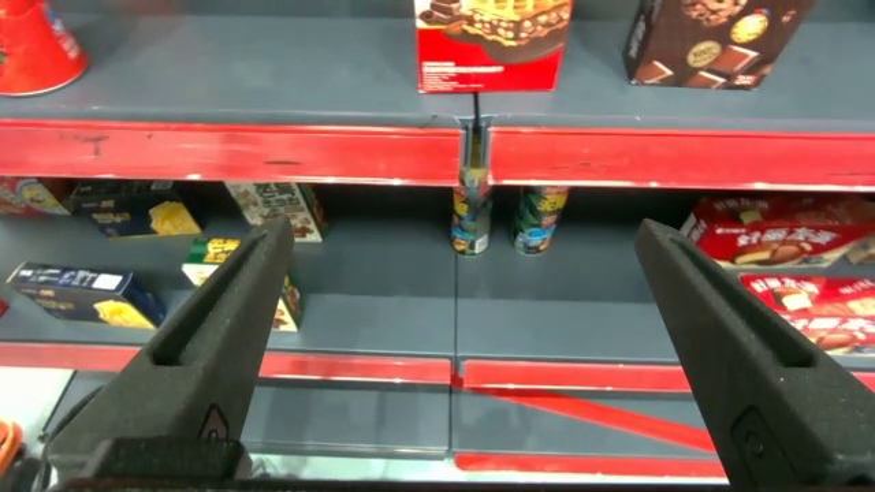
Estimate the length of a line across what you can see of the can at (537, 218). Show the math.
Actual size ≈ 6.1 cm
Edge pixels: (517, 213), (556, 223)
Size in pixels = √((556 − 517)² + (223 − 213)²) = 40 px
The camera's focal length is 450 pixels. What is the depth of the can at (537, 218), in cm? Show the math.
Depth = focal length × actual size / size in pixels = 450 × 6.1 / 40 = 68.6 cm
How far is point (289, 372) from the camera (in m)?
0.68
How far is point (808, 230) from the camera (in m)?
0.64
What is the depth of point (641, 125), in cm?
31.3
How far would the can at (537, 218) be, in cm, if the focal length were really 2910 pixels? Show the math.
Depth = focal length × actual size / size in pixels = 2910 × 6.1 / 40 = 443.8 cm
